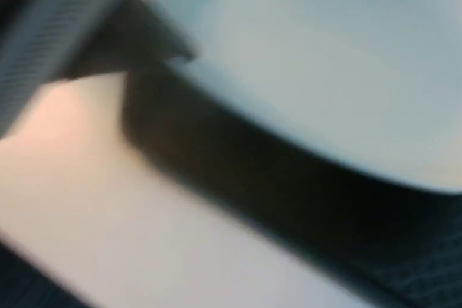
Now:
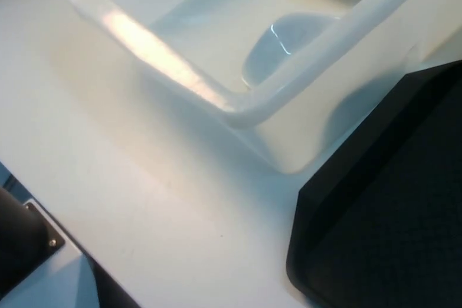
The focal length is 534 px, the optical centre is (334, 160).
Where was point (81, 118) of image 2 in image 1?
out of view
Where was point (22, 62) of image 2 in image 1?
out of view
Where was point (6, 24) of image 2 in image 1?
out of view
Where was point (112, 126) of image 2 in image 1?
out of view
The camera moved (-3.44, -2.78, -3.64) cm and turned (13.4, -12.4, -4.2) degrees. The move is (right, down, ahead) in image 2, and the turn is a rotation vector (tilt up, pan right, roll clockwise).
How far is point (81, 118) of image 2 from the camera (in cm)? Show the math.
Same point in image 1: out of view, so can't triangulate
Depth ~ 64.7 cm
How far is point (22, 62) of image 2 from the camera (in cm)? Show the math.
Same point in image 1: out of view, so can't triangulate
Depth ~ 73.5 cm
